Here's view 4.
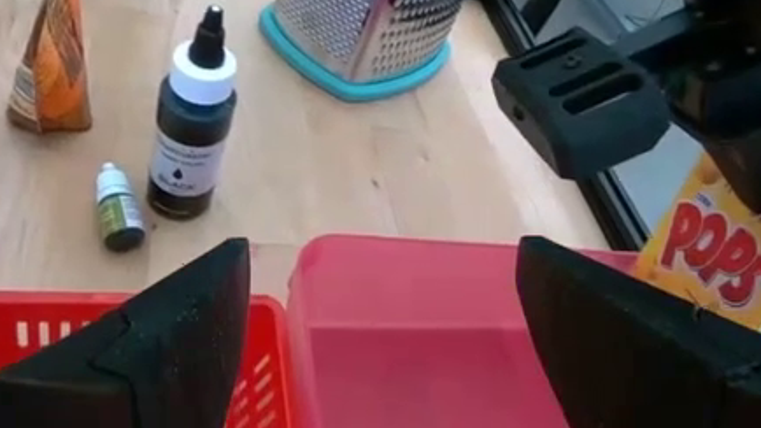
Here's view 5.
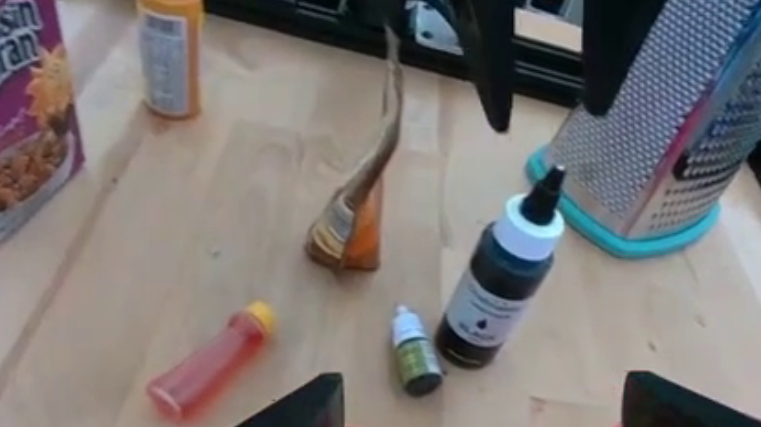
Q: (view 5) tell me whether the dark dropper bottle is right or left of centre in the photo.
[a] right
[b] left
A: a
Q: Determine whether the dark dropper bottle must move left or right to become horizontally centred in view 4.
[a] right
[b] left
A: a
